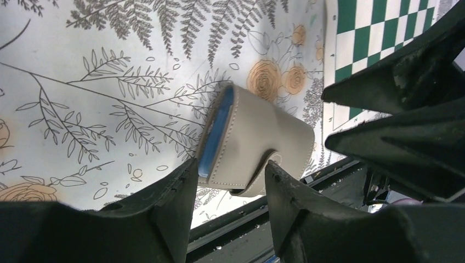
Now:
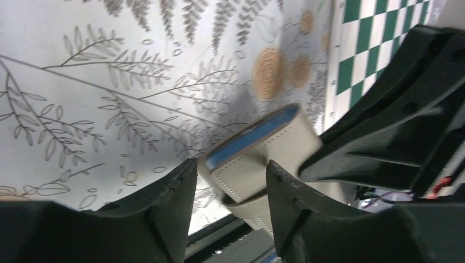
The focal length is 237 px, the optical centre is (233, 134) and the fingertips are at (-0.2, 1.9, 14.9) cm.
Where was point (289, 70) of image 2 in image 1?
[284, 79]
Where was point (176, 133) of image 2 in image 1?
[176, 136]
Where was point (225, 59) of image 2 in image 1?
[220, 71]
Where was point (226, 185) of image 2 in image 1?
[225, 182]
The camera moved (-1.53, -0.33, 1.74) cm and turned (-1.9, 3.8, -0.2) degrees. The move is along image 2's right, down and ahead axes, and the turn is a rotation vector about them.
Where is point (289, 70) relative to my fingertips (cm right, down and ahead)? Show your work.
Match in image 1: (284, 79)
Lens distortion: small
Corrected for the turn = (284, 79) rotated by (1.9, -3.8, 0.2) degrees = (268, 72)
Shift in x = 268 - 289 = -21 px
Pixels from centre = 268 - 233 = 35 px
Depth = (focal length · move right - pixels from centre · move ahead) / shift = (237 · (-1.53) - 35 · 1.74) / (-21) = (-362.61 - 60.9) / (-21) = -423.51 / (-21) = 20.2 cm
Right of the camera = (x - centre x) · depth / focal length = (289 - 233) · 20.2 / 237 = 4.8 cm
Down from the camera = (y - centre y) · depth / focal length = (70 - 134) · 20.2 / 237 = -5.5 cm
From the fingertips = (right, down, depth) - fingertips = (4.8, -5.5, 20.2) - (-0.2, 1.9, 14.9) = (5.0, -7.4, 5.3) cm
Between the fingers? no
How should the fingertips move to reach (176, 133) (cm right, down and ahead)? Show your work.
Match in image 1: (176, 136)
Lens distortion: small
Corrected for the turn = (176, 136) rotated by (1.9, -3.8, 0.2) degrees = (159, 128)
Shift in x = 159 - 176 = -17 px
Pixels from centre = 159 - 233 = -74 px
Depth = (focal length · move right - pixels from centre · move ahead) / shift = (237 · (-1.53) - (-74) · 1.74) / (-17) = (-362.61 - (-128.76)) / (-17) = -233.85 / (-17) = 13.8 cm
Right of the camera = (x - centre x) · depth / focal length = (176 - 233) · 13.8 / 237 = -3.3 cm
Down from the camera = (y - centre y) · depth / focal length = (133 - 134) · 13.8 / 237 = -0.1 cm
From the fingertips = (right, down, depth) - fingertips = (-3.3, -0.1, 13.8) - (-0.2, 1.9, 14.9) = (-3.1, -2.0, -1.1) cm
Between the fingers? no
